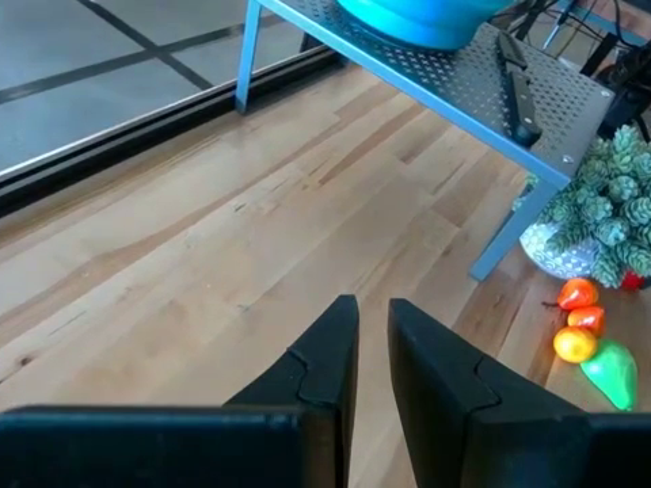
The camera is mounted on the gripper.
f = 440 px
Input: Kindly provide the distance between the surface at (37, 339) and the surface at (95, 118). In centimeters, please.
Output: Roughly 160.4 cm in a straight line.
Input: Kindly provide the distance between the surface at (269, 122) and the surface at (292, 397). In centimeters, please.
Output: Roughly 47.1 cm in a straight line.
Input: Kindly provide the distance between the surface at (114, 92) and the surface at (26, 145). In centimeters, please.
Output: Roughly 43.0 cm in a straight line.
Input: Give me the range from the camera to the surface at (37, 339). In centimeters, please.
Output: Its depth is about 28.7 cm.
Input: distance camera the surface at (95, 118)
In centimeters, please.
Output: 164.5 cm, roughly.
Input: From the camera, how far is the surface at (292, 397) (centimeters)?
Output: 6.0 cm or so.
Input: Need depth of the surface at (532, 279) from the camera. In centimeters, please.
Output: That's 43.9 cm.
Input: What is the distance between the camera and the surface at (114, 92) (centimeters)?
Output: 176.6 cm, roughly.
